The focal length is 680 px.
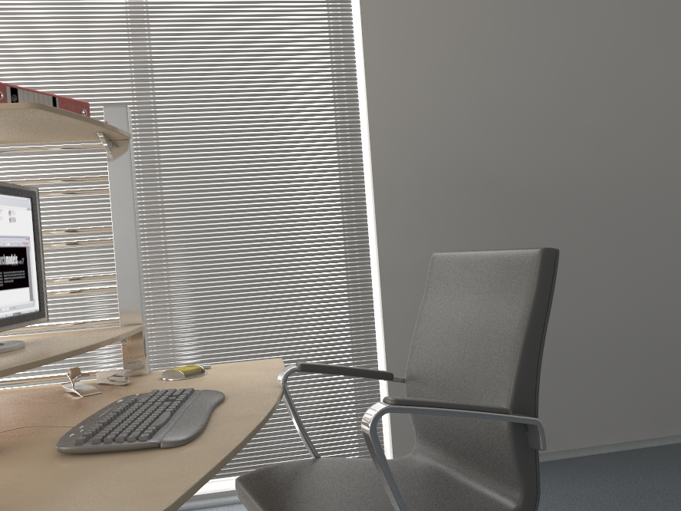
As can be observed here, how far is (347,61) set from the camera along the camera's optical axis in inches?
124

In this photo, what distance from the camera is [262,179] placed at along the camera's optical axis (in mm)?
3094

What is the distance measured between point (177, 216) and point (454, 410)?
6.65ft

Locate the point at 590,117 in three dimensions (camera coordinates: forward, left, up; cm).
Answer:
(326, -121, 67)

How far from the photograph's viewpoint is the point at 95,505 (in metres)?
1.00

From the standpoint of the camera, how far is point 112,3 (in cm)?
300

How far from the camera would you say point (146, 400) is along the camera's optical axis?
1.60m

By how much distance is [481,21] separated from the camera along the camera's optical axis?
3.18 meters

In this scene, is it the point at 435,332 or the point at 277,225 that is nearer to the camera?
the point at 435,332

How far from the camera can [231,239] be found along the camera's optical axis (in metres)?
3.07

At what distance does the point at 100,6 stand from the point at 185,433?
7.63ft

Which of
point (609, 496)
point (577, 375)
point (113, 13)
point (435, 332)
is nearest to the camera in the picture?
point (435, 332)

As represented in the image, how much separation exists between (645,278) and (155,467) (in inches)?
111

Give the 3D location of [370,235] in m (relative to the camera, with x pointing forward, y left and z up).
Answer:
(3.24, -0.14, 0.09)

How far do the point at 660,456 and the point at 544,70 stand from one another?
189cm

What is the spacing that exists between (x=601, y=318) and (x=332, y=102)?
5.44ft

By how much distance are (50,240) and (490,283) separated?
2.10 meters

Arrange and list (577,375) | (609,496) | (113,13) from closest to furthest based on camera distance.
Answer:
1. (609,496)
2. (113,13)
3. (577,375)

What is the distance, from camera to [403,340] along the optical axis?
312 cm

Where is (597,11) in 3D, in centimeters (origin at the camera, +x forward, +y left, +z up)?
(327, -125, 119)

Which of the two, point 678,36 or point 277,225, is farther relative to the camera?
point 678,36

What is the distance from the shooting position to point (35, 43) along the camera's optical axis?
2.96 m

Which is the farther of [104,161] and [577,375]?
[577,375]
